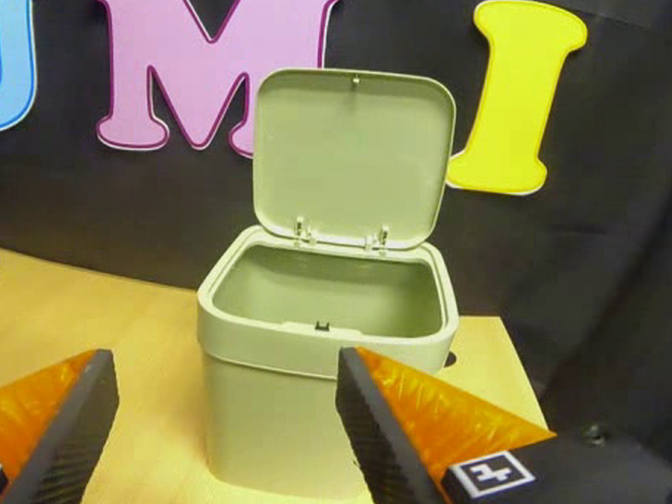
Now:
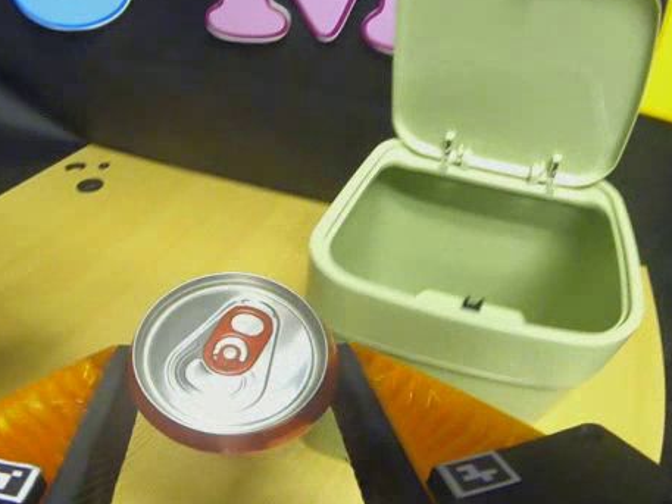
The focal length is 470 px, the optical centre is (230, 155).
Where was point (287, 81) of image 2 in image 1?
[164, 184]
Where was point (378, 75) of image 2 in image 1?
[241, 176]
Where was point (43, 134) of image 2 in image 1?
out of view
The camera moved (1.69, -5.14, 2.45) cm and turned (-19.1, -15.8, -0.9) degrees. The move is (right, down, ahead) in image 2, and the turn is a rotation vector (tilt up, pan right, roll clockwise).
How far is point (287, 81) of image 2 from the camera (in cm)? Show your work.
In image 1: (164, 184)
Lens distortion: too large to triangulate
Estimated depth ~ 52.3 cm
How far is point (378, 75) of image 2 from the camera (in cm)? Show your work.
In image 1: (241, 176)
Lens distortion: too large to triangulate
Estimated depth ~ 46.3 cm
